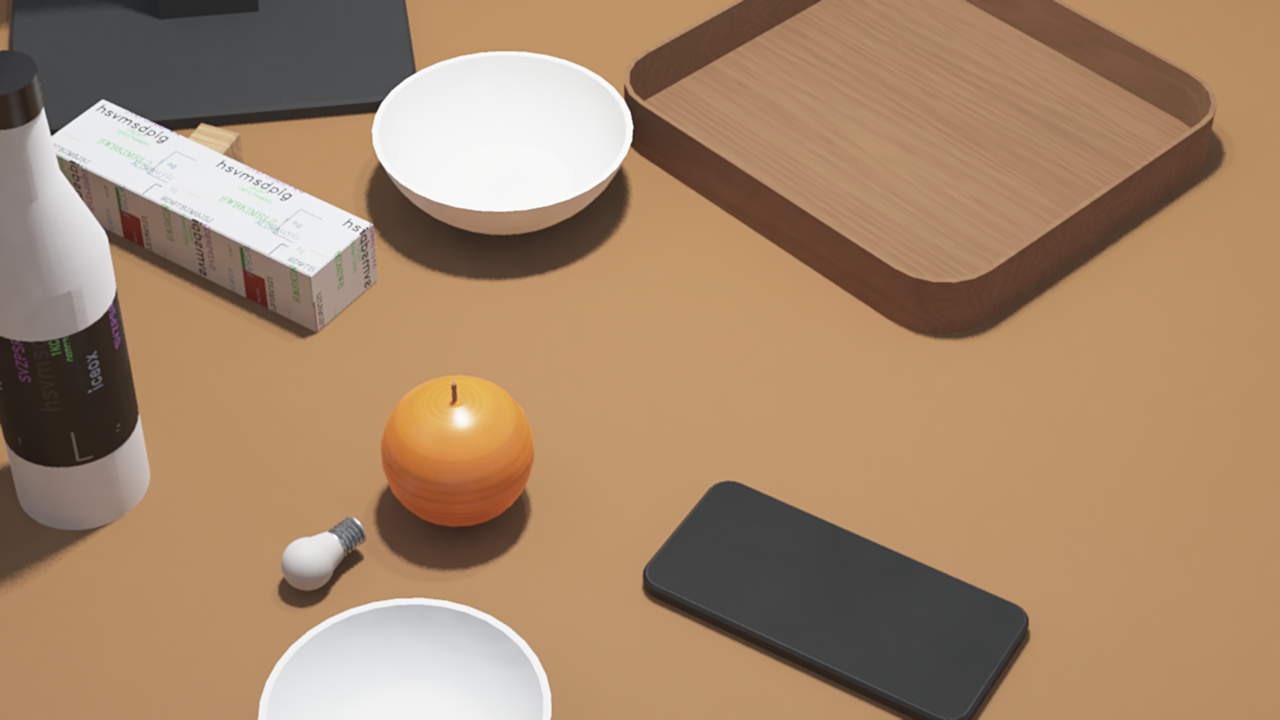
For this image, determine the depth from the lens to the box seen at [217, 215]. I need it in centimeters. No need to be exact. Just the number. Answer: 120
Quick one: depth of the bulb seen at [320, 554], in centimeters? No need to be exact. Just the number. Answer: 106
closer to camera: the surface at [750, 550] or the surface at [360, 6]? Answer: surface at [750, 550]
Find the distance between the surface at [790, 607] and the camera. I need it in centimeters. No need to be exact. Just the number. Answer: 106
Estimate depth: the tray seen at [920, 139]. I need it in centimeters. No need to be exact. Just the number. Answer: 131
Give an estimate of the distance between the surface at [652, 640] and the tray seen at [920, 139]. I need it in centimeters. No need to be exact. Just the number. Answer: 38
